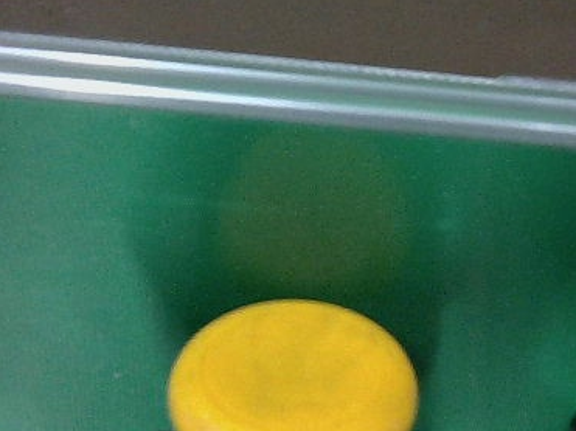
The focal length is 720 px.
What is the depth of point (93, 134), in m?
0.116
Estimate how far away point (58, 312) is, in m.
0.132
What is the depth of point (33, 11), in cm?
17.6
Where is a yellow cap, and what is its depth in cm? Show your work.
Pixel: (294, 393)
Endpoints: (168, 393), (416, 393)
Apparent size = 416 − 168 = 248 px
Physical size ≈ 4.0 cm
Distance = focal length × physical size / apparent size = 720 × 4.0 / 248 = 11.6 cm
